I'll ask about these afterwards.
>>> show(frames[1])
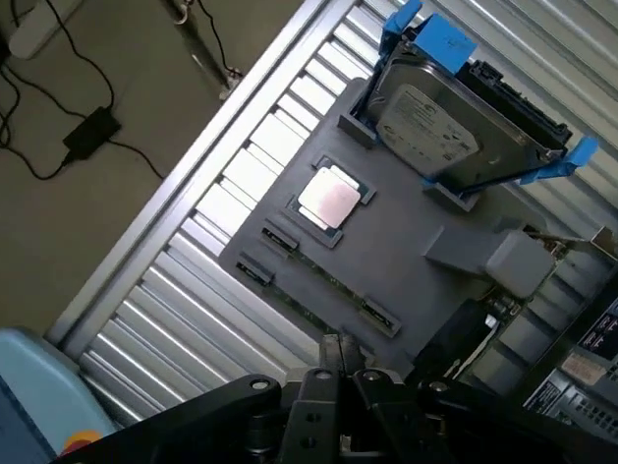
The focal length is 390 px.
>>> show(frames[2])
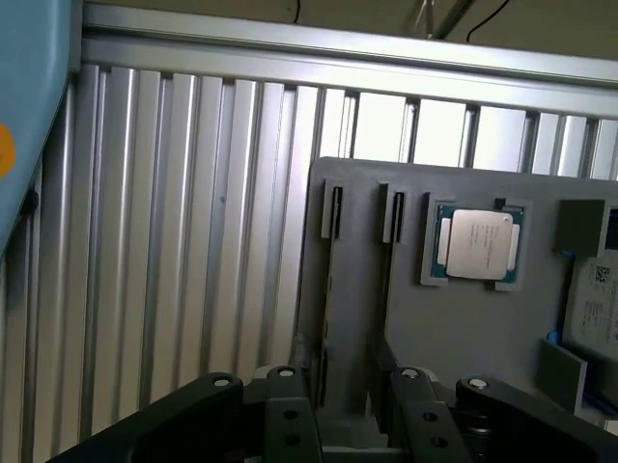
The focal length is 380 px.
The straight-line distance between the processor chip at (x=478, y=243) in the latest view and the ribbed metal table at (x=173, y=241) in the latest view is 0.20 m.
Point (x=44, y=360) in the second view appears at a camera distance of 0.26 m.
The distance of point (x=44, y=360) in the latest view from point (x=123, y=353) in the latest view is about 0.06 m.
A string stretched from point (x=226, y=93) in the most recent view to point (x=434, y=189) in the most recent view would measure 0.15 m.
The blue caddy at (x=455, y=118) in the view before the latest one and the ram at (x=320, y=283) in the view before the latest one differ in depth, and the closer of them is the blue caddy.
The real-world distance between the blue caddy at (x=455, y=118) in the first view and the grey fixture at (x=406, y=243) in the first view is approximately 0.14 m.
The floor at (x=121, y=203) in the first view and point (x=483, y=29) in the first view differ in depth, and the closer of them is point (x=483, y=29) in the first view.
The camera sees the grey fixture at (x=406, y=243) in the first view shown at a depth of 0.34 m.
